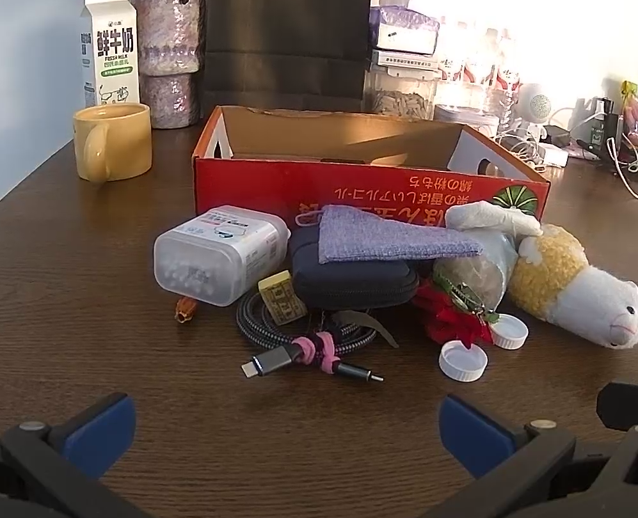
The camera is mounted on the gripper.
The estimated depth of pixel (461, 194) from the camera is 413 mm.
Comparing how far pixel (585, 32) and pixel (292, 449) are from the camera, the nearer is pixel (292, 449).
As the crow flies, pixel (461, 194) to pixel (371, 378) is 220 mm.
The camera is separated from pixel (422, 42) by 693 mm.
